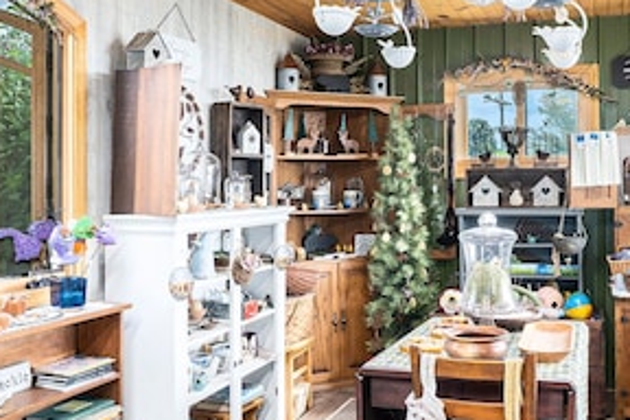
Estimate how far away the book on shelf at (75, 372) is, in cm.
316.4
